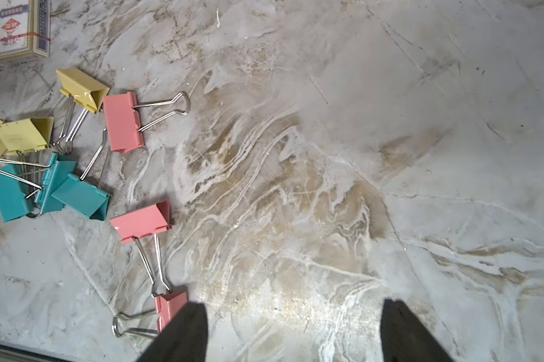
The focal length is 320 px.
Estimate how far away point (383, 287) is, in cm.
24.0
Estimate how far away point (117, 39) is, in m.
0.32
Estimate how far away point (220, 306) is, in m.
0.27
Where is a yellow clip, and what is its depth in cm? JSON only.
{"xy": [25, 136], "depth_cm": 32.0}
